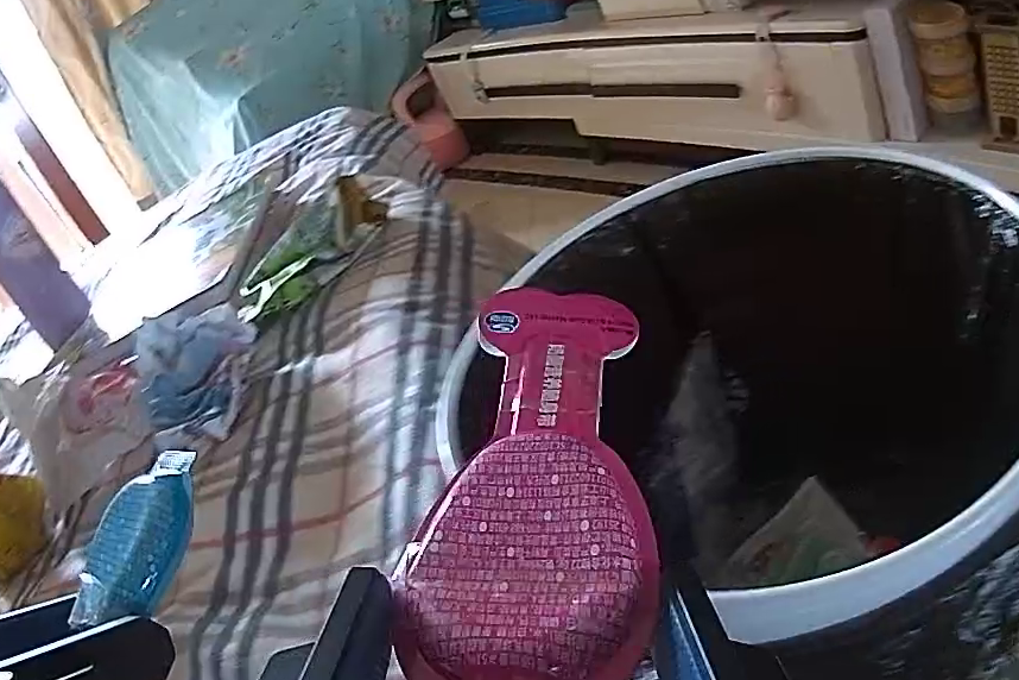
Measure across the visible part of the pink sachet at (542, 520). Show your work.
Actual size ~ 3.8 cm
Opposite edges: (424, 520), (650, 520)
Apparent size = 650 - 424 = 226 px
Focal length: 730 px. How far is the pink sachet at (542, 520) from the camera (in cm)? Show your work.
Depth = focal length * actual size / apparent size = 730 * 3.8 / 226 = 12.3 cm
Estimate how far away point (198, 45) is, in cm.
172.9
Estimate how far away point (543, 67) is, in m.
1.415
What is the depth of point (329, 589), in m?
0.231
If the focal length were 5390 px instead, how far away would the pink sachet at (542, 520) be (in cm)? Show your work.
Depth = focal length * actual size / apparent size = 5390 * 3.8 / 226 = 90.6 cm
